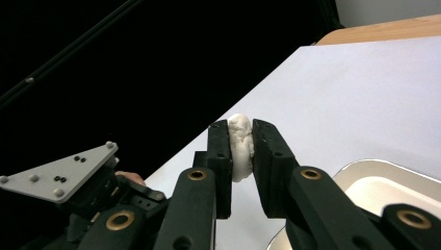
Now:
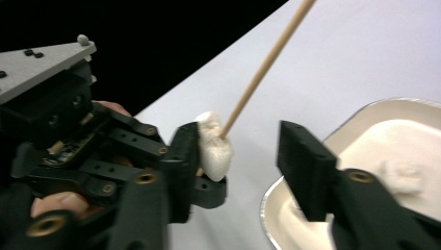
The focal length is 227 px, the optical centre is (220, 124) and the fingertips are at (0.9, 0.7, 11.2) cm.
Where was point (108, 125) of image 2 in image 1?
[129, 194]
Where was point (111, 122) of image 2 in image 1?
[131, 191]
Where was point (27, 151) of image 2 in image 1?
[75, 220]
